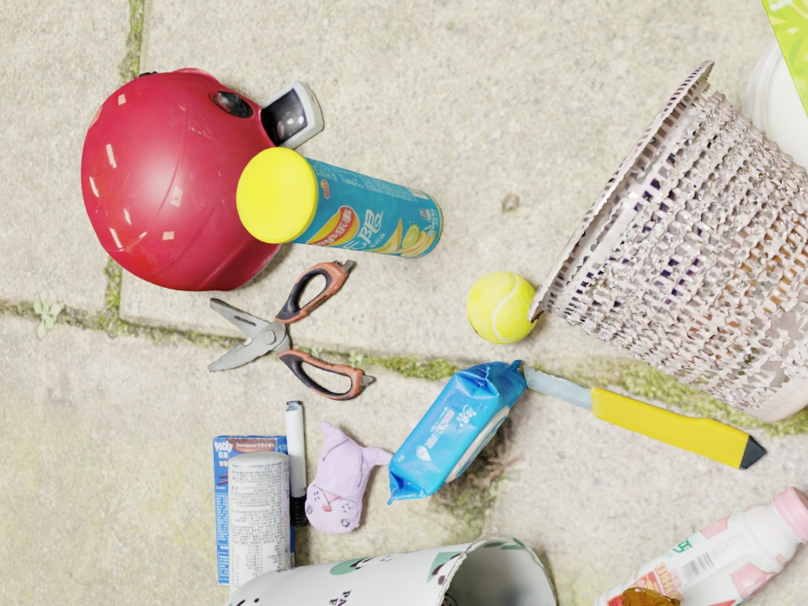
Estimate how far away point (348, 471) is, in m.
0.750
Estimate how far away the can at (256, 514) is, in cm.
76.2
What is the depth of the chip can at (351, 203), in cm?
66.6
